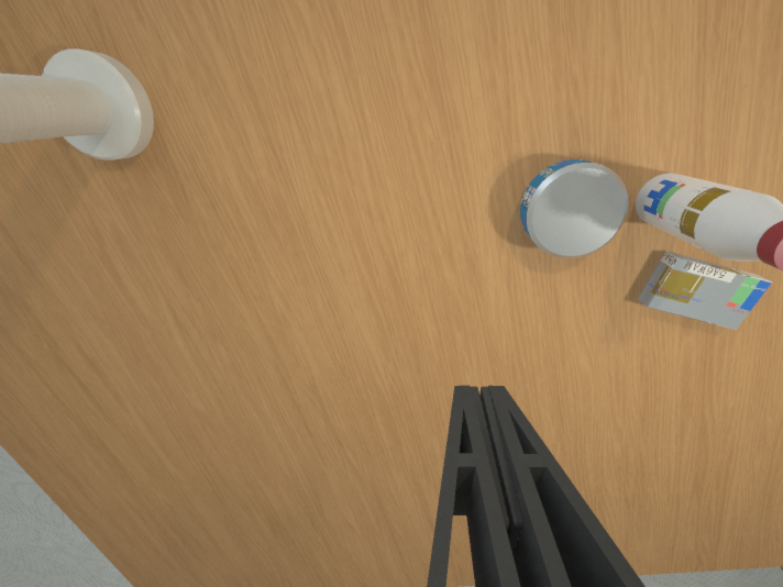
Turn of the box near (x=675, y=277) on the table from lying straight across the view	13 degrees
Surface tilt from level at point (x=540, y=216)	0 degrees
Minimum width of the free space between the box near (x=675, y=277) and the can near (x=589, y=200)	7 centimeters
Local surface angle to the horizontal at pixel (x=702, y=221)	90 degrees
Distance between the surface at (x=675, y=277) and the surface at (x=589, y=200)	13 centimeters
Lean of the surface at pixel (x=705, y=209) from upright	0 degrees
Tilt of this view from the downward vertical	26 degrees
